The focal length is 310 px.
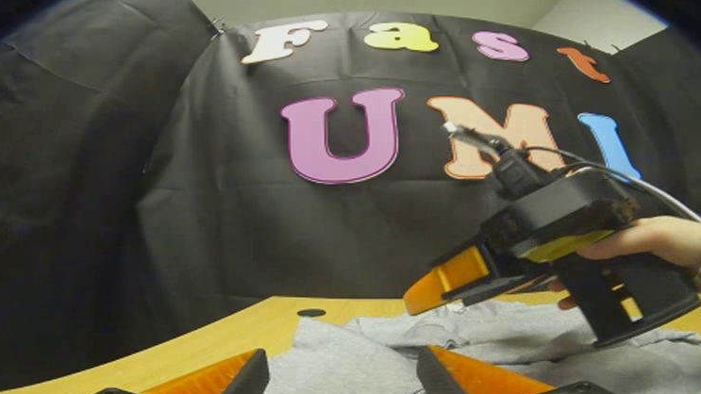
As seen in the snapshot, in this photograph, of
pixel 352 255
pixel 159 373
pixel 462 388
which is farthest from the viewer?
pixel 352 255

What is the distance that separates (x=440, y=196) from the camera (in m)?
0.74

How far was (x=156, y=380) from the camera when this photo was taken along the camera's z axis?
0.18 metres

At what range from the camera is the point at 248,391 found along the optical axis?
99 millimetres

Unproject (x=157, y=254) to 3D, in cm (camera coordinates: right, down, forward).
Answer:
(-57.0, 17.4, 74.1)

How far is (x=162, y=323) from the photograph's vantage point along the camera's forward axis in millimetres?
699

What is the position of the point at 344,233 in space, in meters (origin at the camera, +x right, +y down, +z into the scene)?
(-0.014, 0.104, 0.762)

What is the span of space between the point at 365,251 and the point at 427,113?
0.47 metres

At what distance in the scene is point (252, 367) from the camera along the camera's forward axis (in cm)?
11.1

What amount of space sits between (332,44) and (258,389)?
42.56 inches

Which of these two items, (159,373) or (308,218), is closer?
(159,373)

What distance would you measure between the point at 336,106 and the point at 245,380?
844 mm

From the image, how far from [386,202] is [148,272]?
2.390 ft

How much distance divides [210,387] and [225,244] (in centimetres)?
75.8

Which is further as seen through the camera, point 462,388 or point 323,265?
point 323,265

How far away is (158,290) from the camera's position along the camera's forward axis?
0.72 metres

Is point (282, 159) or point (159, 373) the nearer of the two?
point (159, 373)

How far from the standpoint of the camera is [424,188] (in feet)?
2.46

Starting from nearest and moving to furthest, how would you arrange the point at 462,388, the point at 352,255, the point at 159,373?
the point at 462,388, the point at 159,373, the point at 352,255

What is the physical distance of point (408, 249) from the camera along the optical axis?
0.72 metres

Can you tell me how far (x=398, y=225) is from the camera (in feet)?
2.44

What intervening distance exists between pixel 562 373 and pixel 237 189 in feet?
2.76

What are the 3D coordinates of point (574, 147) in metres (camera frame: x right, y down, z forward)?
(0.717, -0.213, 0.770)
